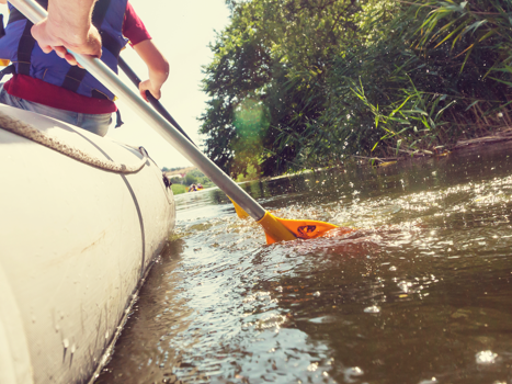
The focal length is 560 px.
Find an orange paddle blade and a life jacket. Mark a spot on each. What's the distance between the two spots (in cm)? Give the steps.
Orange paddle blade: at (292, 228), depth ≈ 145.3 cm
Life jacket: at (50, 61), depth ≈ 140.7 cm
Gap in the image plane ≈ 74.3 cm
Depth gap = 145.3 - 140.7 = 4.6 cm
Straight-line distance = √(gap in the image plane² + depth gap²) = √(74.3² + 4.6²) = 74.4 cm
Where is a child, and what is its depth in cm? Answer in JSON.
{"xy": [53, 70], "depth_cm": 141.4}
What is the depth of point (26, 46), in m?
1.39
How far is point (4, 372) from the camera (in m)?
0.62
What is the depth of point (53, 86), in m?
1.45
